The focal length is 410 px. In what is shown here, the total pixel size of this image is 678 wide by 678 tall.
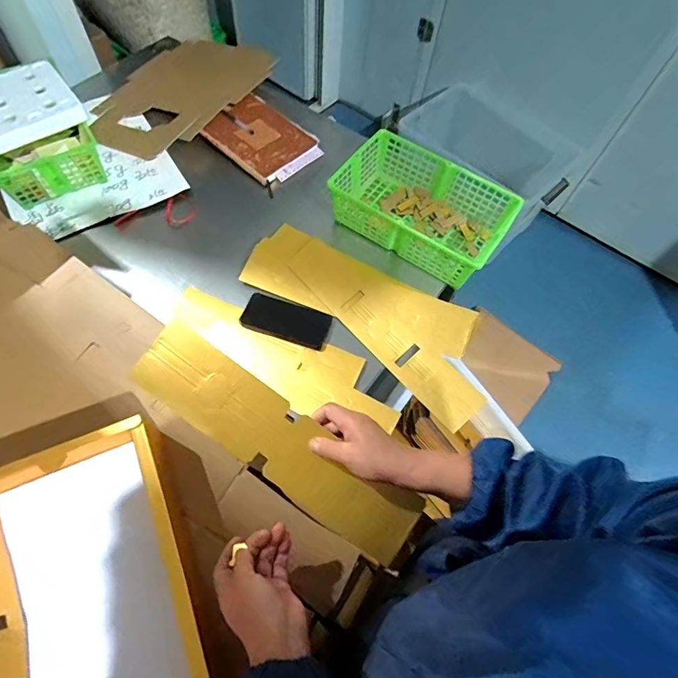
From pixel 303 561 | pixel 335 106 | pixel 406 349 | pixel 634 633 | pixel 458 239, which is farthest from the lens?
pixel 335 106

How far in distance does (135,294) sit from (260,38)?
1.726 metres

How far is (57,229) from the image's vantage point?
0.825 m

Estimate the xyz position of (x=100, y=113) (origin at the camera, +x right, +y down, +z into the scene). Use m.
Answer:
(-0.578, -0.547, 0.995)

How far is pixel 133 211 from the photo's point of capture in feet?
2.804

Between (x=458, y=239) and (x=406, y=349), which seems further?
(x=458, y=239)

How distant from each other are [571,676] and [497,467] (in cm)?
23.0

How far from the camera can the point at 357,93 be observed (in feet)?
6.247

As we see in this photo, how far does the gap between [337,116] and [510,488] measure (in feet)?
6.685

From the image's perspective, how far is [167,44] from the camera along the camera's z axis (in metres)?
1.107

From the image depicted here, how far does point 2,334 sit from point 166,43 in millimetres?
922

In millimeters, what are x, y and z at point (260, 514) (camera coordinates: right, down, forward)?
(-101, 223, 526)

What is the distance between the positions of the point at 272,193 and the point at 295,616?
79.4 centimetres

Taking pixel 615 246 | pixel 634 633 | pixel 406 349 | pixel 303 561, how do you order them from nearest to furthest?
pixel 634 633, pixel 303 561, pixel 406 349, pixel 615 246

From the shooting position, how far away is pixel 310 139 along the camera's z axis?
953 mm

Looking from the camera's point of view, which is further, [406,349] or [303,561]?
[406,349]

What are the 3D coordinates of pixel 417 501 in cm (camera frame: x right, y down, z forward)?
(9.1, 18.9, 48.2)

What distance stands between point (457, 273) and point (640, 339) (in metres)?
1.228

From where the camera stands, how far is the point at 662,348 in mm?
1575

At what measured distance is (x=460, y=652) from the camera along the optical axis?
239 millimetres

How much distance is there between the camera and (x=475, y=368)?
4.892 ft

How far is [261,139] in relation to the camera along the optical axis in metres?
0.927

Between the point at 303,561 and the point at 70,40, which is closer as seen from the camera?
the point at 303,561
